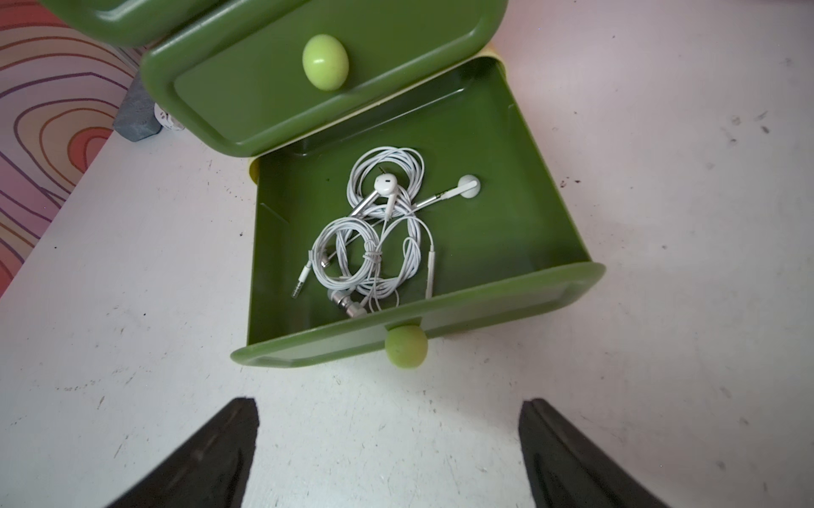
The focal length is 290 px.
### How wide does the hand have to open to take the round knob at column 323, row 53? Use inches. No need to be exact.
Approx. 1 inch.

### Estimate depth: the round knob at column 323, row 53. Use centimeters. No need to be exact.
Approx. 15 centimeters.

